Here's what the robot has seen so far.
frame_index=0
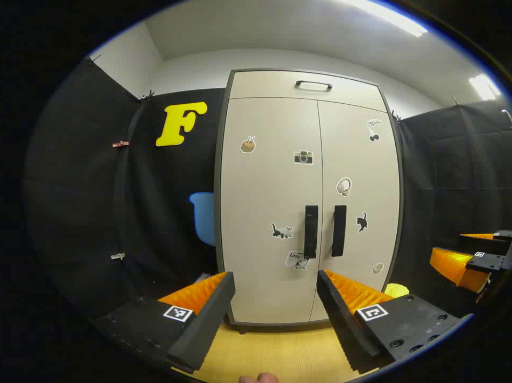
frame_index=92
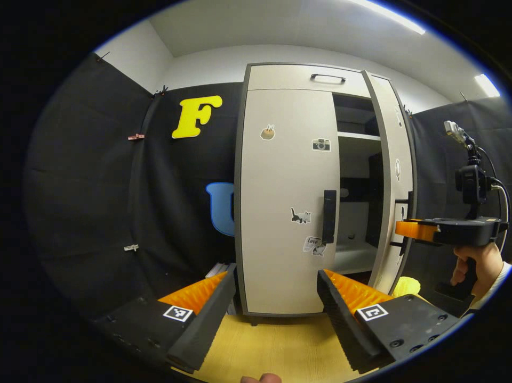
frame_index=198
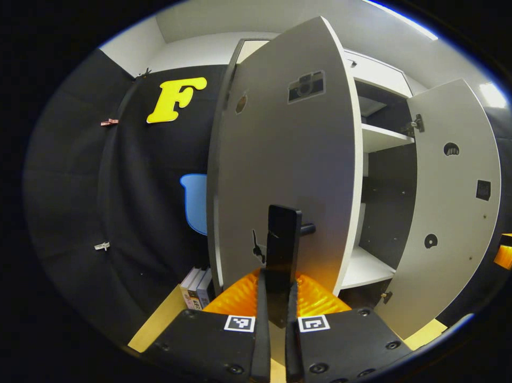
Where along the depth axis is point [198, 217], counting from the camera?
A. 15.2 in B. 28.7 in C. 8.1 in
C.
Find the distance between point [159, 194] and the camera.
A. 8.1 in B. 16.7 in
A.
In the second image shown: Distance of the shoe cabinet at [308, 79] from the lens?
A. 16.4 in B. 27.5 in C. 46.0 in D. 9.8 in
A.
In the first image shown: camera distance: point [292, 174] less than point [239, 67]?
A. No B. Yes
B.
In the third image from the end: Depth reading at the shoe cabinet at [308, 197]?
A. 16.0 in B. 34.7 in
A.
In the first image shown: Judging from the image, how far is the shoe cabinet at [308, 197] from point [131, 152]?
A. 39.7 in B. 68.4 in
A.
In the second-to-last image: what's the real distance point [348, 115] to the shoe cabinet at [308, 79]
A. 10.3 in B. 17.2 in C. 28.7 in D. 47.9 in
A.
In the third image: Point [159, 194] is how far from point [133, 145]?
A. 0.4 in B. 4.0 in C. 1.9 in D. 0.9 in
B.
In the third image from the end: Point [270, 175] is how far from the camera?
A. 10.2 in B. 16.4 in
B.
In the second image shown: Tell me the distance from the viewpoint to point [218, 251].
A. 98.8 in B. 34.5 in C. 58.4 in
B.
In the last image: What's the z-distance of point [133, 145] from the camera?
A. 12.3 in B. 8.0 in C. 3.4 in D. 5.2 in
B.
